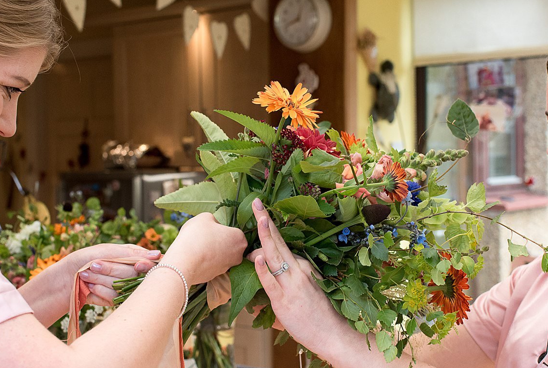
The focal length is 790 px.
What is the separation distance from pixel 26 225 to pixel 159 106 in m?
3.12

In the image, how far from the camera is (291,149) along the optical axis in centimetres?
119

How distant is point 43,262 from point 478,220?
1292 millimetres

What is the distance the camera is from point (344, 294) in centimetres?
119

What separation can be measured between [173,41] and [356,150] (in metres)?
4.23

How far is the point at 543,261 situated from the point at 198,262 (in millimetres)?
534

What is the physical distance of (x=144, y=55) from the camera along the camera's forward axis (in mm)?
5460

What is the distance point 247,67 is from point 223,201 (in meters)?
3.61

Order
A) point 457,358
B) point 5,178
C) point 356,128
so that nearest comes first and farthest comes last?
1. point 457,358
2. point 356,128
3. point 5,178

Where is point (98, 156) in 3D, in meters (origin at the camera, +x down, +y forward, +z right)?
(-0.21, 5.98, -1.33)

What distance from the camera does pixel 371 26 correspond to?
159 inches

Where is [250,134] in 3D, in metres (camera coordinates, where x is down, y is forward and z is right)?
(-0.09, 1.37, -0.04)

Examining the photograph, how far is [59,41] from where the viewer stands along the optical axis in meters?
1.22

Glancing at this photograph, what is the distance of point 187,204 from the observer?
1.28 metres

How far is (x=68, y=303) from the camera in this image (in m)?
1.35

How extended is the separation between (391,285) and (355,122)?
2772 mm

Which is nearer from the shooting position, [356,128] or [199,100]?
[356,128]

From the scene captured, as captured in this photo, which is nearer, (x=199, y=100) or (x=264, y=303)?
(x=264, y=303)

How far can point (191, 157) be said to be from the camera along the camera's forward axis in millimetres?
5198

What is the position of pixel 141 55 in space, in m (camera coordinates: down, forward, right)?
(-0.89, 5.49, -0.92)

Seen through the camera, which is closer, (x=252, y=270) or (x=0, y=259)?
(x=252, y=270)

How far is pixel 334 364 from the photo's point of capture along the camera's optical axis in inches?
47.6

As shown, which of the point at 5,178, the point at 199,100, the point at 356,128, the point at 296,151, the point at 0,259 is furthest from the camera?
the point at 5,178
